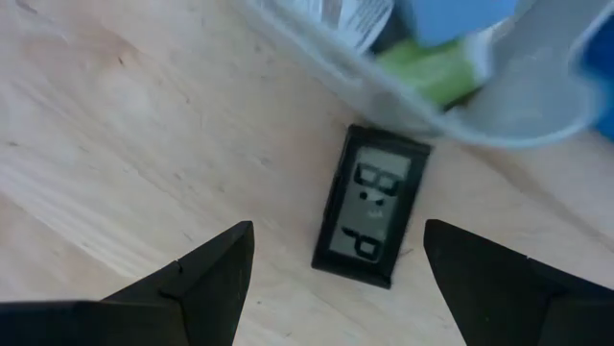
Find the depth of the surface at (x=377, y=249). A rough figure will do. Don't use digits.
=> five inches
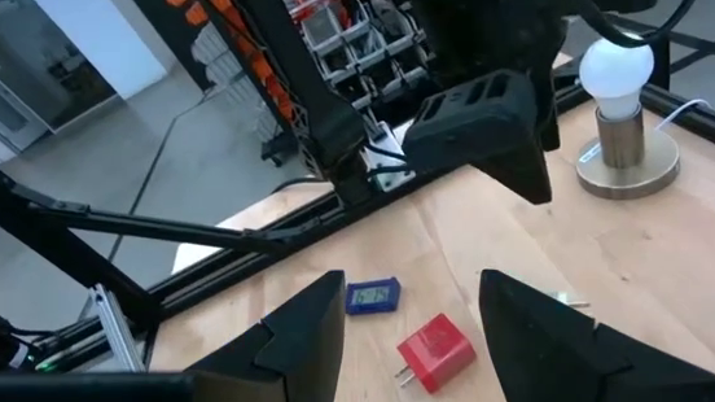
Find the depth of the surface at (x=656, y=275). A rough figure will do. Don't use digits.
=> fourteen inches
